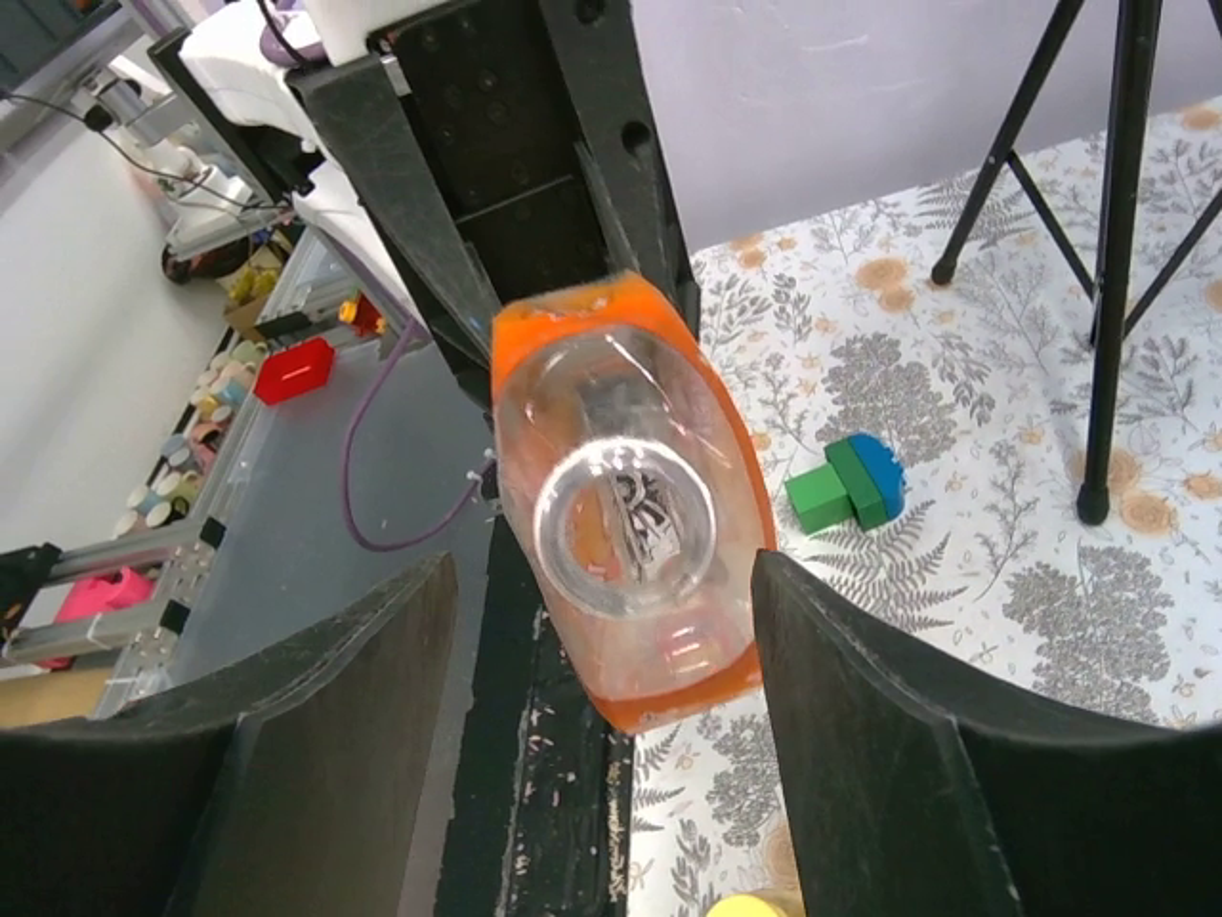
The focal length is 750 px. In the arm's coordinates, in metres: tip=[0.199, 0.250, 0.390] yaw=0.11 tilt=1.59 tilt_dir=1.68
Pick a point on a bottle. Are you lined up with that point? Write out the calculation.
Bottle: at (634, 497)
Spot straight below the gripper: (604, 563)
Offset right in the image: about 0.015 m
Offset up in the image: about -0.004 m
Image right, in the arm's axes = (cos(yaw), sin(yaw)) = (cos(0.11), sin(0.11)) = (0.994, 0.110)
Image up, in the arm's axes = (-sin(yaw), cos(yaw)) = (-0.110, 0.994)
Move = offset right * image right + offset up * image up = 0.015 * (0.994, 0.110) + (-0.004) * (-0.110, 0.994) = (0.015, -0.002) m
New position = tip + move = (0.199, 0.250) + (0.015, -0.002) = (0.214, 0.248) m
Distance to move = sqrt(0.015^2 + (-0.002)^2) = 0.015 m
Lined up (within 0.02 m)? 0.015 < 0.02, so yes
